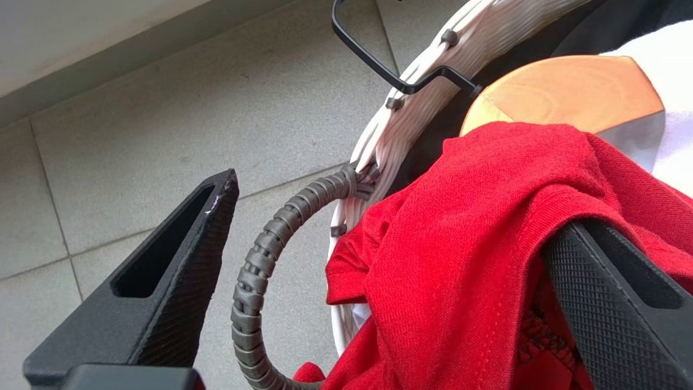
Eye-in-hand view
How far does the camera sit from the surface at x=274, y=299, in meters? Around 0.582 meters.
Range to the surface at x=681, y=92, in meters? Around 0.179 meters.
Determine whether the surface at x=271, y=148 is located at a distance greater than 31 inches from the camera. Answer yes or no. No.
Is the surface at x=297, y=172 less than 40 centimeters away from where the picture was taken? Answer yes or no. No.
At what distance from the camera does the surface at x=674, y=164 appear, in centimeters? Around 19.2 centimeters.
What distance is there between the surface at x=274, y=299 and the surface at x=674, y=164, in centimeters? Around 50.1 centimeters.
